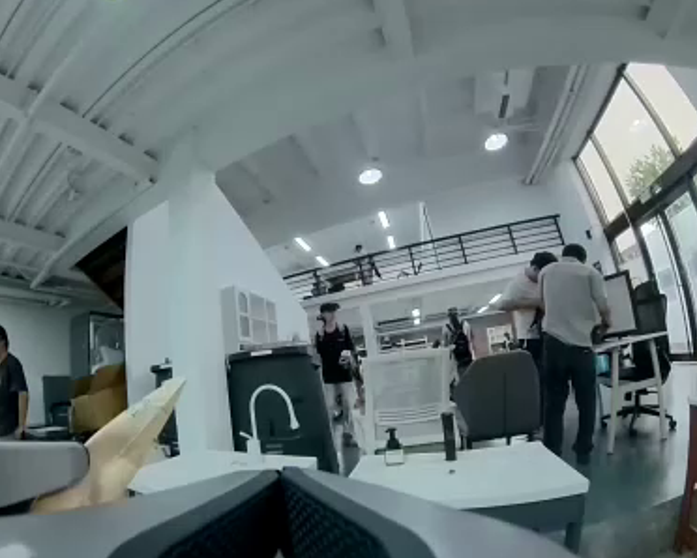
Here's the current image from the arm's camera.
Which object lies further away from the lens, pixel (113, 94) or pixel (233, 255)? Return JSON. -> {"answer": "pixel (233, 255)"}
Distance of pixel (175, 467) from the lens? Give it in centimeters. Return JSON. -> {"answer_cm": 86}
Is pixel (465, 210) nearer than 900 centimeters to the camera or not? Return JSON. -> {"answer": true}
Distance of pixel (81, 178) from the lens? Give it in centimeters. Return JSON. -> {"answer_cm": 163}
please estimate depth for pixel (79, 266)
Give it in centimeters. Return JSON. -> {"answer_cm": 244}
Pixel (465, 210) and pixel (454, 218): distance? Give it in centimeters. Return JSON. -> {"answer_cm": 30}
